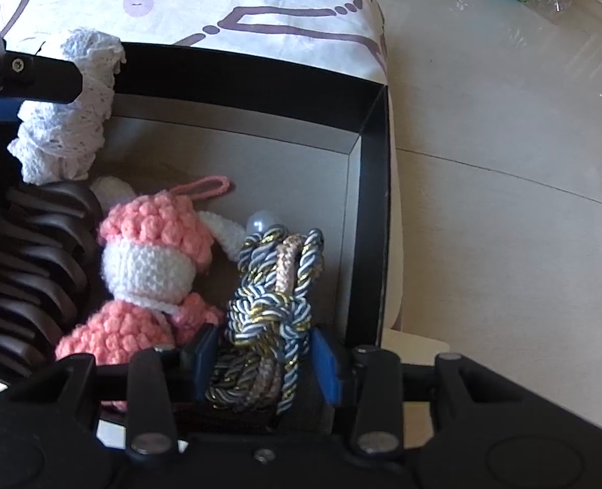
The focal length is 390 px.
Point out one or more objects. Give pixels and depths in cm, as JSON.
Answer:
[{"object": "black box", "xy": [374, 189], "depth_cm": 18.5}]

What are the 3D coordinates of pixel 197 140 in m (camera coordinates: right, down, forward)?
(-0.064, -0.065, 0.229)

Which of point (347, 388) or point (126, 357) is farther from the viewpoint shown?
point (126, 357)

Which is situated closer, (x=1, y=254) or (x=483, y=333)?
(x=1, y=254)

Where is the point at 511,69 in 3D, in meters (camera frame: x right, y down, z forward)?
(0.400, -0.321, 0.591)

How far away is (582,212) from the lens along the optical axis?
0.510m

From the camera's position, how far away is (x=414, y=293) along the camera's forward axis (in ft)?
1.368

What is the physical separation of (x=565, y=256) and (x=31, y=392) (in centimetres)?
61.0

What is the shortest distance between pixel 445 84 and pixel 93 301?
56.4 centimetres

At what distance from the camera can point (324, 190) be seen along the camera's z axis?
0.233 metres

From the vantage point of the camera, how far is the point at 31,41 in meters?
0.243

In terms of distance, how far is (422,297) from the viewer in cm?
41.7

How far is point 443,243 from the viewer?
44.3cm

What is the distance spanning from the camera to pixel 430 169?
0.474m

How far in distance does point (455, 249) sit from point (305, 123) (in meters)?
0.297

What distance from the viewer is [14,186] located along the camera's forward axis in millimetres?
158

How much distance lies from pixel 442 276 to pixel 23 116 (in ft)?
1.392

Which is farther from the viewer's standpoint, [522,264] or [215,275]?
[522,264]
